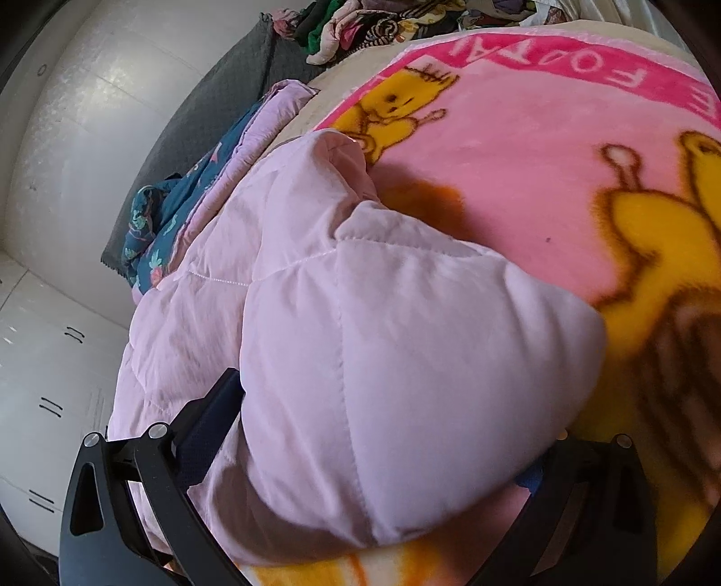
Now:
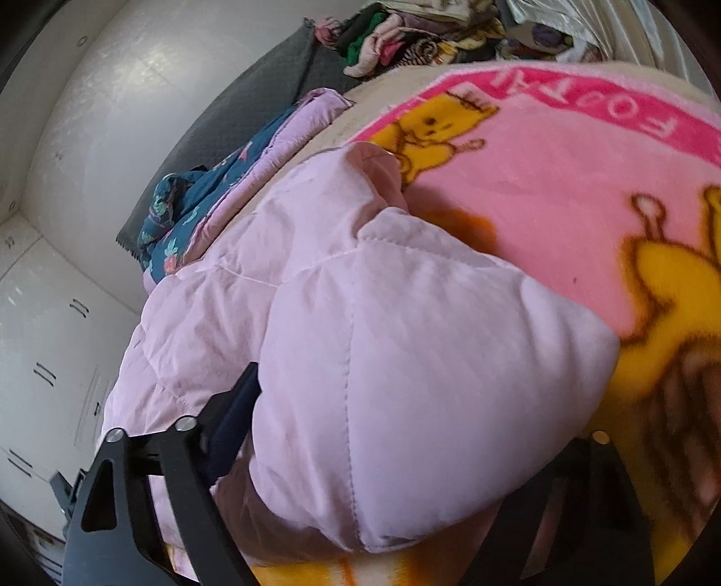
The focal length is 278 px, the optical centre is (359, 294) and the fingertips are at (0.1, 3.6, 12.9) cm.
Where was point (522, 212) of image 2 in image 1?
[487, 177]
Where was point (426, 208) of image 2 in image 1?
[390, 185]
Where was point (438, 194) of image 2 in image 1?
[402, 169]
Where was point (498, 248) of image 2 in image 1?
[465, 216]
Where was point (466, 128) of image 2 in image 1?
[427, 100]
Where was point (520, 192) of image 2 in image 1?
[484, 156]
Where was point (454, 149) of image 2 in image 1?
[416, 123]
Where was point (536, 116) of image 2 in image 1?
[497, 80]
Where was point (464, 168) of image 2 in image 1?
[427, 140]
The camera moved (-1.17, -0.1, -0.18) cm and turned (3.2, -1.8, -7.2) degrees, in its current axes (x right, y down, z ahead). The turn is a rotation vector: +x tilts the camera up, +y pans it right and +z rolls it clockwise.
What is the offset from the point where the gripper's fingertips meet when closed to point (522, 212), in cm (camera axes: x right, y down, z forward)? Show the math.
In image 1: (487, 177)
Lens distortion: too large to triangulate
Depth by eye ≈ 14.0 cm
Right of the camera ≈ 9.7 cm
Down from the camera ≈ -4.9 cm
From the fingertips = (right, down, depth) − fingertips = (9.7, -4.9, 14.0) − (0.1, 3.6, 12.9) = (9.6, -8.5, 1.1) cm
Is that point where the fingertips would close? no
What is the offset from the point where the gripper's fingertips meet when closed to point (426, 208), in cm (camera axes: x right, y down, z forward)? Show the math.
In image 1: (390, 185)
Lens distortion: small
Corrected for the turn = (390, 185) rotated by (-3.2, 1.8, 7.2) degrees = (410, 207)
Shift in x = 410 − 426 = -16 px
Pixels from centre = 410 − 359 = 51 px
Depth = (focal length × move right − pixels from centre × move ahead) ÷ shift = (278 × (-1.17) − 51 × (-0.18)) ÷ (-16) = (-325.26 − (-9.18)) ÷ (-16) = -316.08 ÷ (-16) = 19.8 cm
Right of the camera ≈ 5.0 cm
Down from the camera ≈ -6.5 cm
From the fingertips = (right, down, depth) − fingertips = (5.0, -6.5, 19.8) − (0.1, 3.6, 12.9) = (4.9, -10.1, 6.9) cm
Is that point where the fingertips would close? no
